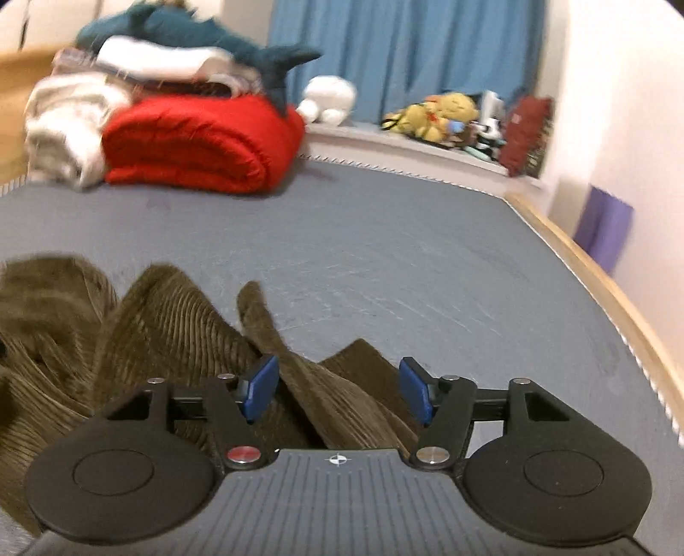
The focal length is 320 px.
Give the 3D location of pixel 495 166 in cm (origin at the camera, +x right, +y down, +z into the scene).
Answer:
(62.1, -49.9, 113.8)

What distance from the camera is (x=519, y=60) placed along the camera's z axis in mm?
1314

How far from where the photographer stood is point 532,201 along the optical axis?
1.175 meters

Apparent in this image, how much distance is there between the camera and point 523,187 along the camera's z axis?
3.799 ft

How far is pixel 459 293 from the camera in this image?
533mm

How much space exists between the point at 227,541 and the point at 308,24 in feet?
7.032

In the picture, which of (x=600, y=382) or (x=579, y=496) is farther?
(x=600, y=382)

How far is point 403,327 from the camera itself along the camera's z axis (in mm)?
437

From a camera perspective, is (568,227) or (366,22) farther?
(366,22)

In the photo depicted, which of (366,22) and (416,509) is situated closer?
(416,509)

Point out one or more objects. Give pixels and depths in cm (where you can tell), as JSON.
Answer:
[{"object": "blue curtain", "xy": [406, 51], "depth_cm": 144.9}, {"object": "purple box", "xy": [604, 228], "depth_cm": 79.9}, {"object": "bunched leg fabric", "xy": [170, 337]}]

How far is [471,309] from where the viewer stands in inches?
19.50

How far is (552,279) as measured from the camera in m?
0.636

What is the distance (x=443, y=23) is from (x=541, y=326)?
1.813 meters

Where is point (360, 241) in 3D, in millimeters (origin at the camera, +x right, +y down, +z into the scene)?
(34, -95, 649)

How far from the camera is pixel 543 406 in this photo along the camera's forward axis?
3.01 inches

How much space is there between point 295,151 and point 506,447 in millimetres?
1065

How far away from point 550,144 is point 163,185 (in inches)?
56.73
